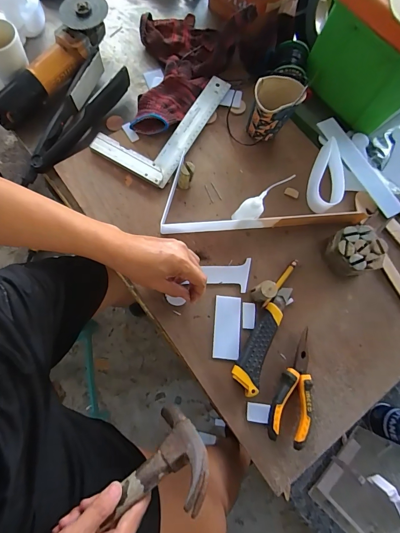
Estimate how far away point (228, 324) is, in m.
0.477
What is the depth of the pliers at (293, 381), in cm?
44.6
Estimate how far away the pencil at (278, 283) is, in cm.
49.7
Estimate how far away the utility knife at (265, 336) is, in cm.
46.6
